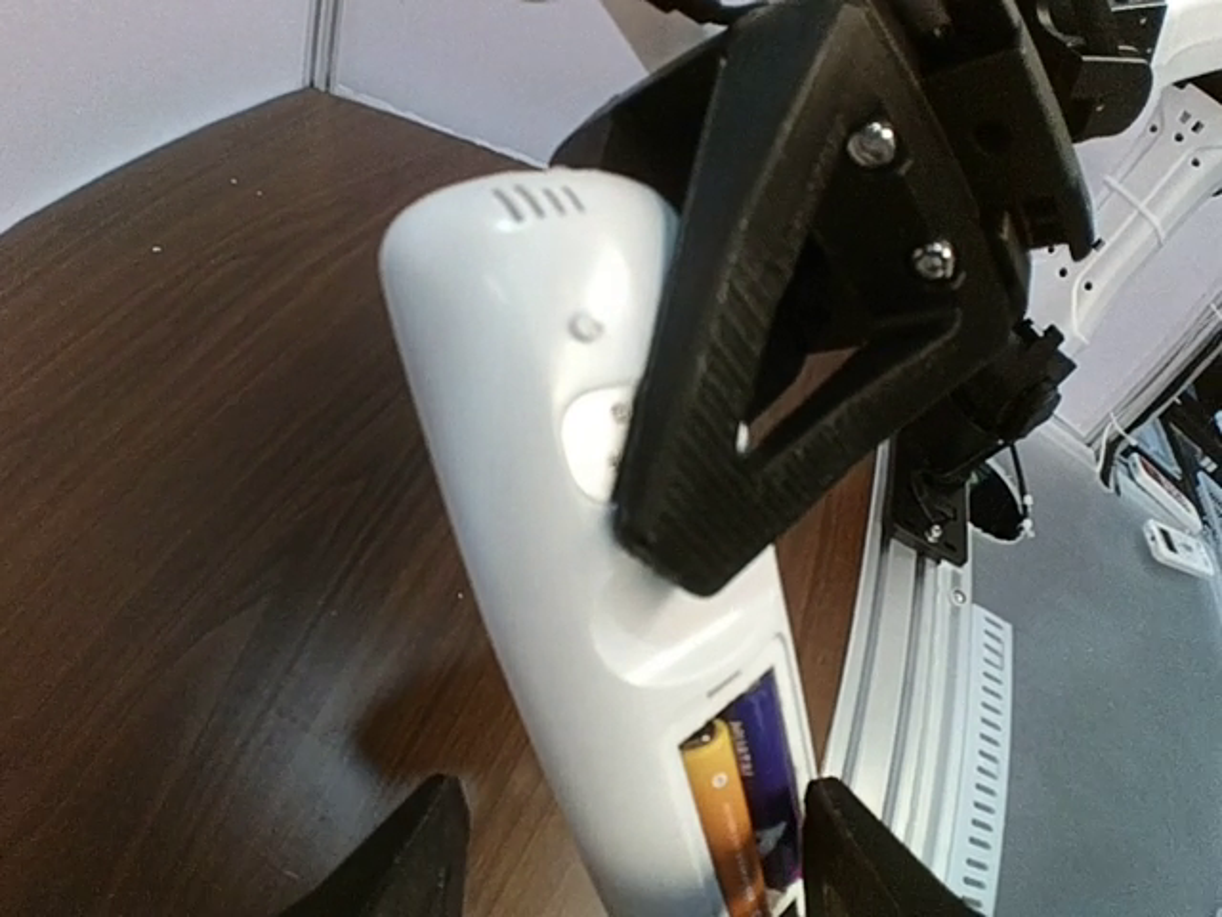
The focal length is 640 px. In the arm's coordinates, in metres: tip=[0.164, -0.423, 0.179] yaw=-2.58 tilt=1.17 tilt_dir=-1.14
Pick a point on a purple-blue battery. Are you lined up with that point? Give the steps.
Purple-blue battery: at (753, 717)
Spot straight below the gripper: (634, 811)
Gap right in the image ≈ 0.010 m
Gap up in the image ≈ 0.009 m
Image right, in the arm's axes = (cos(yaw), sin(yaw)) = (cos(-2.58), sin(-2.58)) = (-0.846, -0.533)
Image up, in the arm's axes = (-sin(yaw), cos(yaw)) = (0.533, -0.846)
Move = gap right × image right + gap up × image up = 0.010 × (-0.846, -0.533) + 0.009 × (0.533, -0.846) = (-0.004, -0.013) m
New position = tip + move = (0.164, -0.423) + (-0.004, -0.013) = (0.160, -0.436) m
Length of the move = √((-0.004)² + (-0.013)²) = 0.014 m
Lined up (within 0.02 m)? 0.014 < 0.02, so yes
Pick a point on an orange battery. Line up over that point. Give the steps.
Orange battery: at (711, 763)
Spot straight below the gripper: (634, 811)
Gap right in the image ≈ 0.004 m
Gap up in the image ≈ 0.002 m
Image right, in the arm's axes = (cos(yaw), sin(yaw)) = (cos(-2.58), sin(-2.58)) = (-0.846, -0.533)
Image up, in the arm's axes = (-sin(yaw), cos(yaw)) = (0.533, -0.846)
Move = gap right × image right + gap up × image up = 0.004 × (-0.846, -0.533) + 0.002 × (0.533, -0.846) = (-0.002, -0.004) m
New position = tip + move = (0.164, -0.423) + (-0.002, -0.004) = (0.162, -0.427) m
Length of the move = √((-0.002)² + (-0.004)²) = 0.004 m
Already lined up (within 0.02 m)? 0.004 < 0.02, so yes
